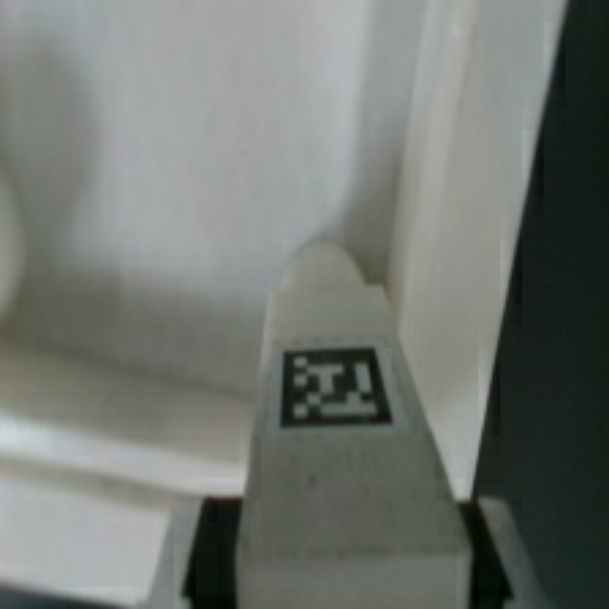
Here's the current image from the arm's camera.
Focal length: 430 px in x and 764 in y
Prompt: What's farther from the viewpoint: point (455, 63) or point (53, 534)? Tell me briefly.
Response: Point (53, 534), by depth.

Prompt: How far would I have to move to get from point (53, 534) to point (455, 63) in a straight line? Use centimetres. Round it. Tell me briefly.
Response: About 14 cm apart.

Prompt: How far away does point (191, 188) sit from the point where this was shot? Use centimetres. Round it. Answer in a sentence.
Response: I'd estimate 14 cm.

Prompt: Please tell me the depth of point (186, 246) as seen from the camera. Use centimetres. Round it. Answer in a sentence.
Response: Its depth is about 14 cm.

